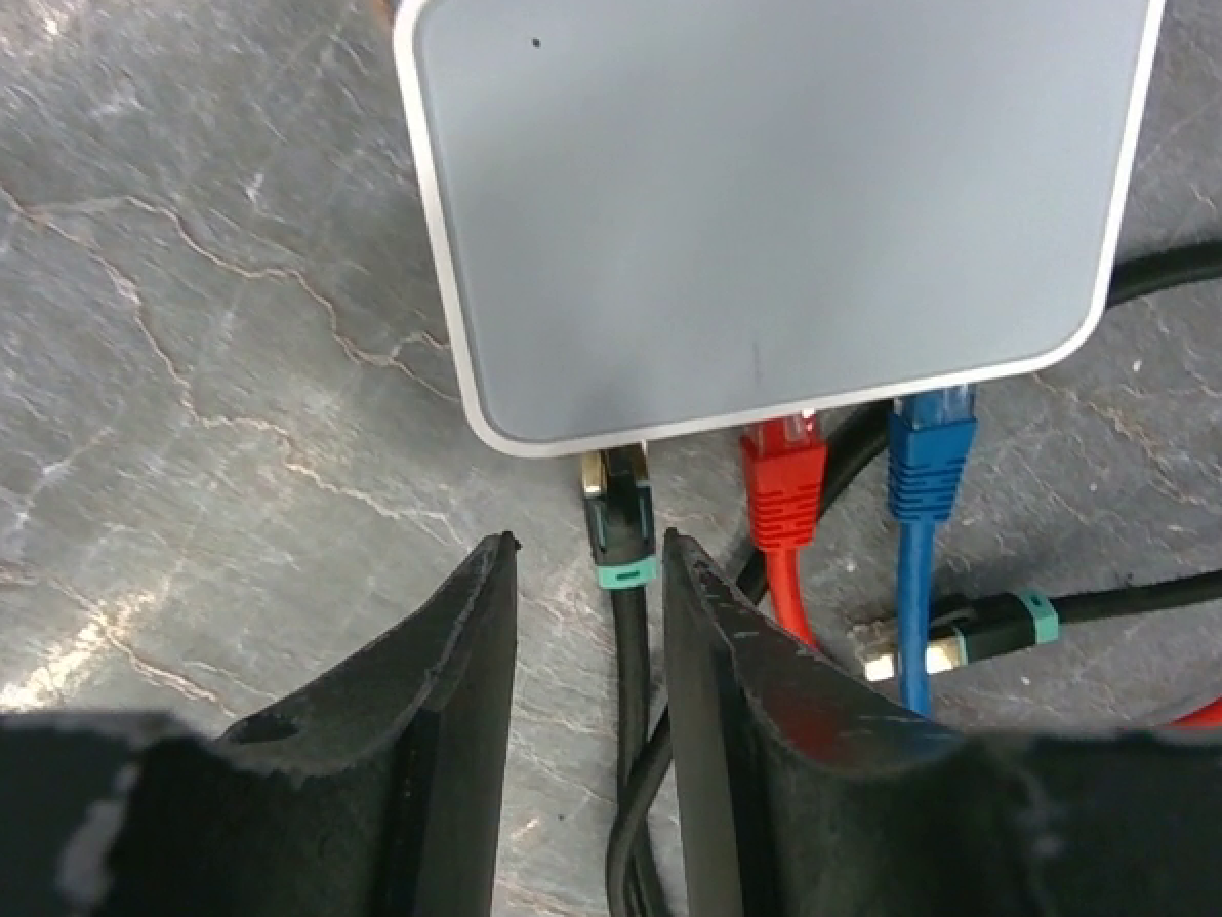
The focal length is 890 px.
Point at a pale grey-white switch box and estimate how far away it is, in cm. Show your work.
Pixel: (774, 181)
Edges: (425, 206), (1124, 206)
Span in the image = 1124 − 425 = 699 px
True span ≈ 10.4 cm
Distance = focal length × true span / span in the image = 890 × 10.4 / 699 = 13.2 cm
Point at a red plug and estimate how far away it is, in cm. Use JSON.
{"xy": [784, 479], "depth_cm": 16.0}
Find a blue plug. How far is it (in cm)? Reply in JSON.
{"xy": [931, 458], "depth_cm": 16.3}
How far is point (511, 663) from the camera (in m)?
0.130
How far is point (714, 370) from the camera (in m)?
0.137
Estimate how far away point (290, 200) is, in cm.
13.4
